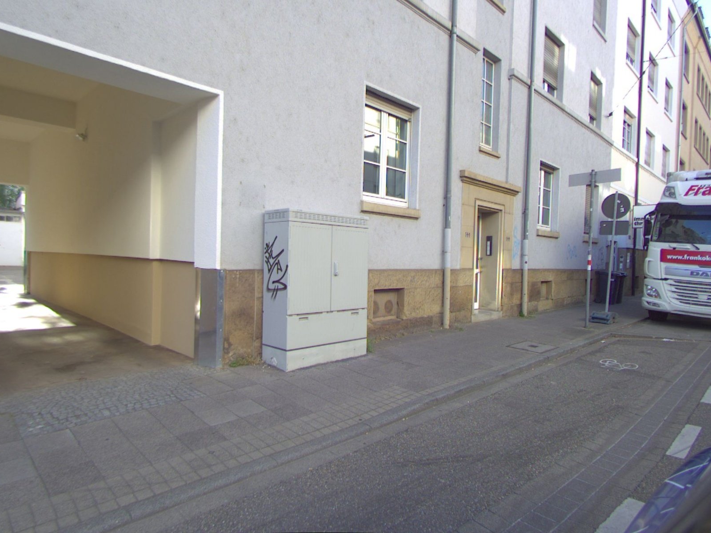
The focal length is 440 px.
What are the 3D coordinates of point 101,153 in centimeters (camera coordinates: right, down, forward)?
(-447, -193, 747)

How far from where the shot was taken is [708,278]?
10.6m

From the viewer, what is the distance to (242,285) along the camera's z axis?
5239 mm

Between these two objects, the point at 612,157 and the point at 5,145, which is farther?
the point at 612,157

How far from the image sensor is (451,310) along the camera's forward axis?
8.52m

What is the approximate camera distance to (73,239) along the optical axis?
28.4 feet

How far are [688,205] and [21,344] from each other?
13.7m

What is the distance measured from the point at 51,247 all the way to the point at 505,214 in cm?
1062

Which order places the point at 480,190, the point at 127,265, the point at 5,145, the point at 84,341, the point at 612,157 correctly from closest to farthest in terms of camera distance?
the point at 84,341, the point at 127,265, the point at 480,190, the point at 5,145, the point at 612,157

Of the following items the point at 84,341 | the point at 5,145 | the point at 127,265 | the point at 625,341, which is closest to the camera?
the point at 84,341

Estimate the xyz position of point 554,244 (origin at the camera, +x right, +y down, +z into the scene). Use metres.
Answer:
(5.49, -0.57, 12.59)

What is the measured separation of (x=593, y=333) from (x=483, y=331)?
7.37 feet

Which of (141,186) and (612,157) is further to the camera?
(612,157)

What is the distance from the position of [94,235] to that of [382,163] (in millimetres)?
5345

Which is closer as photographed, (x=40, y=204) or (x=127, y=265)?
(x=127, y=265)

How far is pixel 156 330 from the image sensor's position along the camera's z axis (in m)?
6.18

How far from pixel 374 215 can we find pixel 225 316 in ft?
9.75

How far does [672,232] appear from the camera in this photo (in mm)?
11279

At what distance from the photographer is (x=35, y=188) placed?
11.2m

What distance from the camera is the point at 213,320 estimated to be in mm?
5063

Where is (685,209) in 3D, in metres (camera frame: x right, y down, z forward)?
(7.78, -1.29, 10.98)

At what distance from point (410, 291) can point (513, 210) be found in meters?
4.30

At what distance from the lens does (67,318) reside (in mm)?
7744
